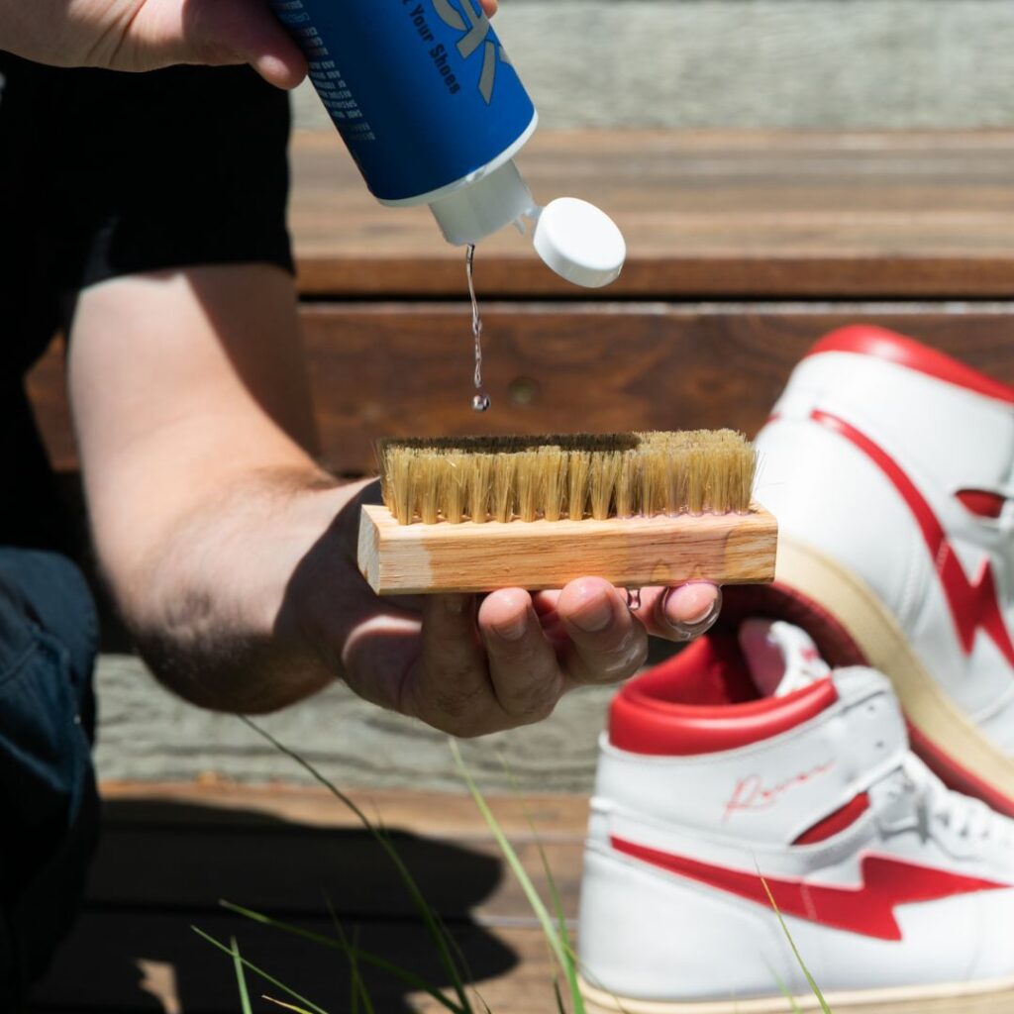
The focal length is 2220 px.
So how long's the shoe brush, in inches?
4.7 in
